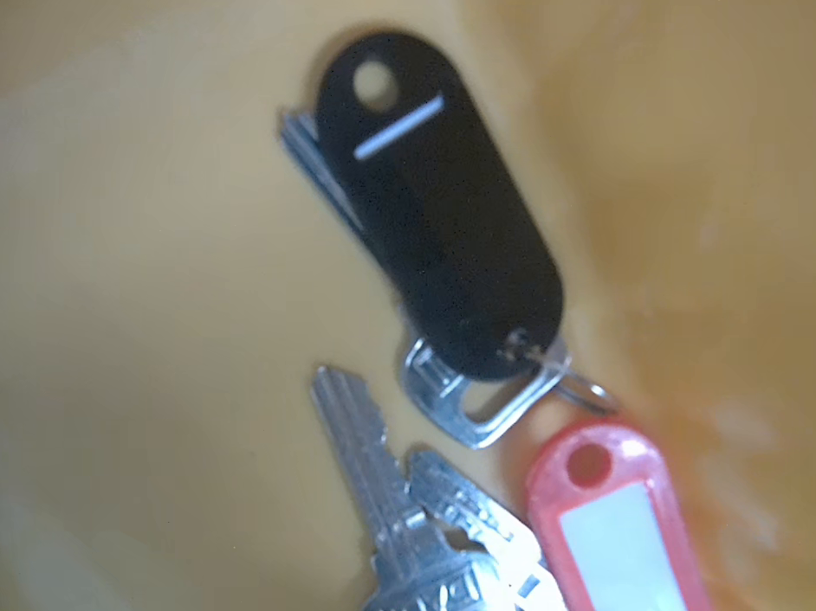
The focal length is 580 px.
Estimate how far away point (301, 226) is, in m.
0.084
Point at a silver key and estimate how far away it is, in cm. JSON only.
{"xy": [444, 593], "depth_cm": 9.4}
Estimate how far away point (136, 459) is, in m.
0.087
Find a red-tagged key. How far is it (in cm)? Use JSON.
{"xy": [606, 517], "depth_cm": 9.1}
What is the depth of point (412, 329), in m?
0.089
